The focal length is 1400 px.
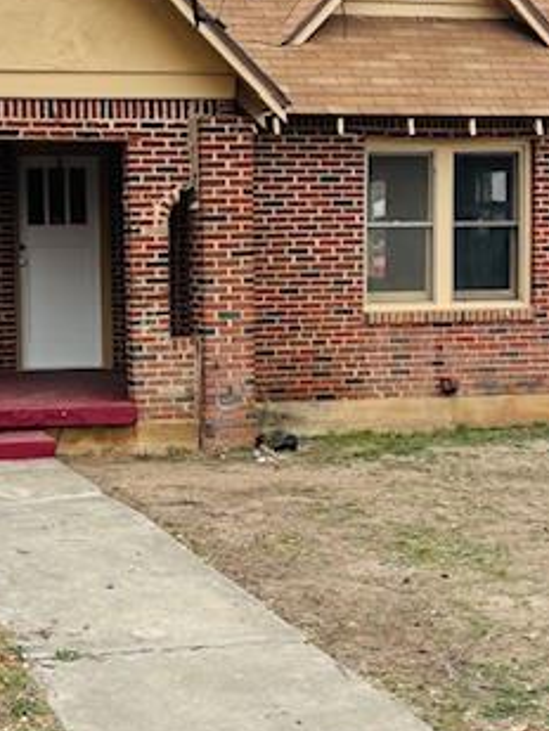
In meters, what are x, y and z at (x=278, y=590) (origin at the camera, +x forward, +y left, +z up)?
(7.48, -0.01, -1.18)

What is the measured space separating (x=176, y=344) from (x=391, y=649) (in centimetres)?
582

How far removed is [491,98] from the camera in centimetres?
1306

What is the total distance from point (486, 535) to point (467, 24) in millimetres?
6783

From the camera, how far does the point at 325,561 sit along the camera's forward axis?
321 inches

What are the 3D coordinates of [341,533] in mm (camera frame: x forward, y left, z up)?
(8942, -417, -1049)

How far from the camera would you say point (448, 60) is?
13399mm

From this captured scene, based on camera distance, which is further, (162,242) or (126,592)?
(162,242)

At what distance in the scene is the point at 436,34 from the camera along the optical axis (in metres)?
13.8

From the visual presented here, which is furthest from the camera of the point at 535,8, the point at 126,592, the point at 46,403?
the point at 535,8

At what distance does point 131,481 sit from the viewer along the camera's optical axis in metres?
10.7

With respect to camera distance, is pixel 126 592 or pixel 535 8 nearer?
pixel 126 592

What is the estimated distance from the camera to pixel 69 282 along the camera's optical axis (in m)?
14.0

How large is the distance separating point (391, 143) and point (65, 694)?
8.28m

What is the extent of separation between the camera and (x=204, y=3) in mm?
13491

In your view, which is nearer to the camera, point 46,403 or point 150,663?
point 150,663

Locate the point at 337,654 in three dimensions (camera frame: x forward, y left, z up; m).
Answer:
(6.38, -0.27, -1.28)

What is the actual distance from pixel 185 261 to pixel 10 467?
2929mm

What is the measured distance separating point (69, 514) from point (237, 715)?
393 centimetres

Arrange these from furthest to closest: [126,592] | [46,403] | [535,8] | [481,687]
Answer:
1. [535,8]
2. [46,403]
3. [126,592]
4. [481,687]

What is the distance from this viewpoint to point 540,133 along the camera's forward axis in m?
13.4

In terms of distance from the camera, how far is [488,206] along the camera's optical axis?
44.7 feet

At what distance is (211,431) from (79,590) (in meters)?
4.73
